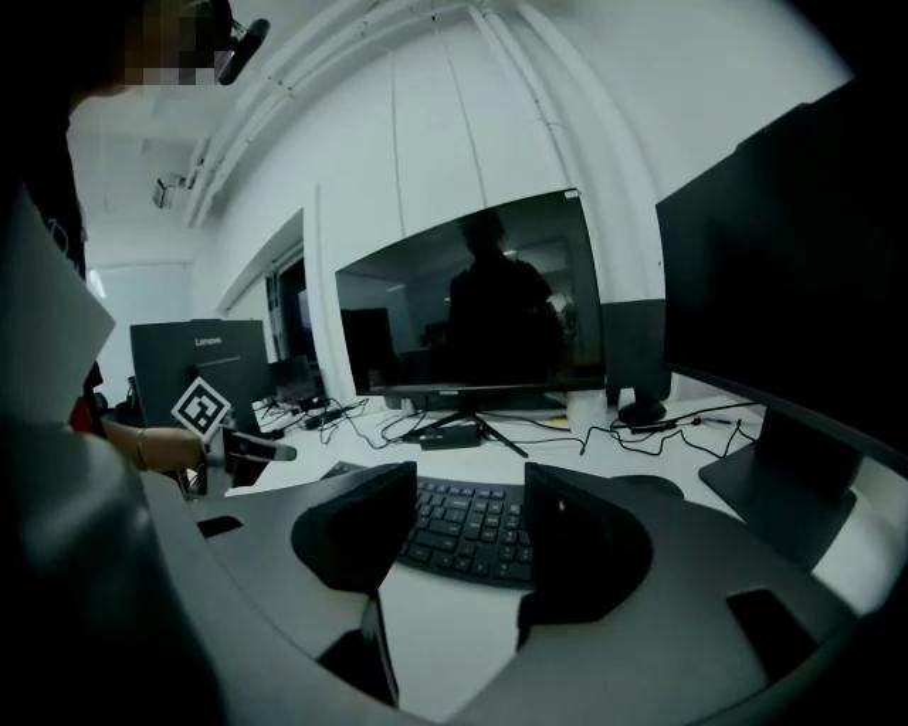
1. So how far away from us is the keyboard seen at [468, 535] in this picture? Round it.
20 centimeters
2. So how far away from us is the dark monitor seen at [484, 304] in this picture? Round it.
40 centimeters
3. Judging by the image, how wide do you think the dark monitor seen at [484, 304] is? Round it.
35 centimeters
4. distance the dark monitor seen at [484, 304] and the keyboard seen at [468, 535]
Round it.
36 centimeters
